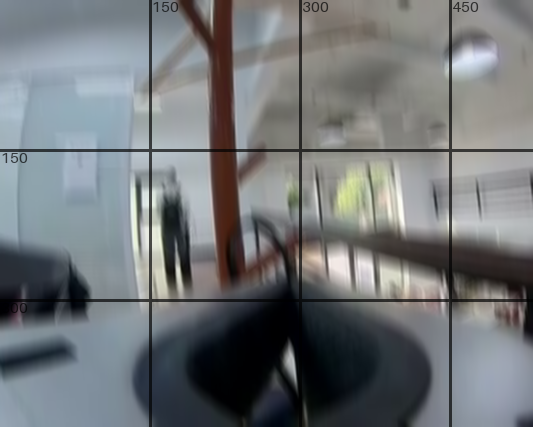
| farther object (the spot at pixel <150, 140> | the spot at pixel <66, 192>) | The spot at pixel <150, 140>. |
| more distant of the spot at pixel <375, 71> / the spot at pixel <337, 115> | The spot at pixel <337, 115>. |
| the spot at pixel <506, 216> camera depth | 4.04 m. |
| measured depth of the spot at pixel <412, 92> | 4.20 m. |
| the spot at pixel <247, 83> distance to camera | 2.15 m. |
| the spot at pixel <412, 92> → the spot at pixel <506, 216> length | 3.56 m. |
